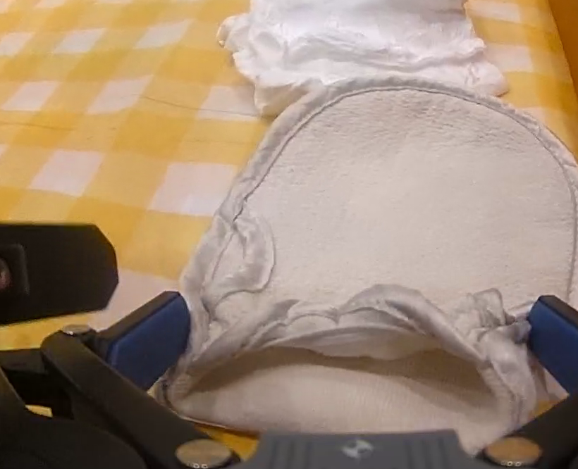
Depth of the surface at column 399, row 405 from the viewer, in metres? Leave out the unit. 0.13
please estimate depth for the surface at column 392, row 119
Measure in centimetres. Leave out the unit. 21
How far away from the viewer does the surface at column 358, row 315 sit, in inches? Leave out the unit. 5
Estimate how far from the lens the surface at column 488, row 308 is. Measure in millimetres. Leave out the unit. 124
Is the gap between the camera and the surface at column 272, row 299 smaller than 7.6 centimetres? Nope.
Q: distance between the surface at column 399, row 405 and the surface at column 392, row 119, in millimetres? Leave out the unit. 119
